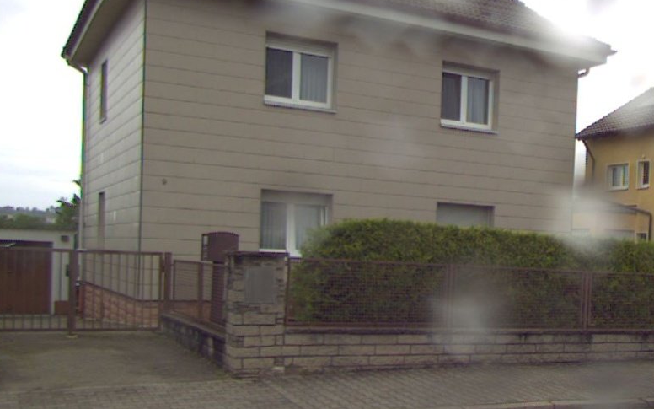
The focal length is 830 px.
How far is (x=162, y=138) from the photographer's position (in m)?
15.5

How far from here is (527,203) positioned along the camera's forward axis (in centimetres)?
1843

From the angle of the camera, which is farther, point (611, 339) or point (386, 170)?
point (386, 170)

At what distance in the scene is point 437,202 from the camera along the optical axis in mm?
17869

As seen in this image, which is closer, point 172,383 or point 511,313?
point 172,383

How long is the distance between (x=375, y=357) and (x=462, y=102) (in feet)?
29.6

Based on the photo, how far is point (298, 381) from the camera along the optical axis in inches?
373

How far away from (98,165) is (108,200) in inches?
73.3

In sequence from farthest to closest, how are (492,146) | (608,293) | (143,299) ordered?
1. (492,146)
2. (143,299)
3. (608,293)

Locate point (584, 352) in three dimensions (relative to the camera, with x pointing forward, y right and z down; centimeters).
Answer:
(1173, 379, 207)

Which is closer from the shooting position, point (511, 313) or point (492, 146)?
point (511, 313)

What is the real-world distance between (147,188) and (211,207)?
3.78ft

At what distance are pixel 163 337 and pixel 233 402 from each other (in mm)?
4736

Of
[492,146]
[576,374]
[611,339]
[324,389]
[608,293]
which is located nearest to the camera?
[324,389]

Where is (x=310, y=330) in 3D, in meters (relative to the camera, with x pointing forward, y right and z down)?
(10.17, -0.18, 1.48)

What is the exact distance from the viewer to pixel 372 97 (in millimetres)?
17074

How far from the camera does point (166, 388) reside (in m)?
9.03

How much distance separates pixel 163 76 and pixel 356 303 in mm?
6505

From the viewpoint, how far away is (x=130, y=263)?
13.6m

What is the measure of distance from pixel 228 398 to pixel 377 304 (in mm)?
3133

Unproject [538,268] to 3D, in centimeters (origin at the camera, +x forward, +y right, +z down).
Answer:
(1214, 317, 91)

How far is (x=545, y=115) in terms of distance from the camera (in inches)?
736

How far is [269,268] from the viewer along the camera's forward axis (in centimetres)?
994
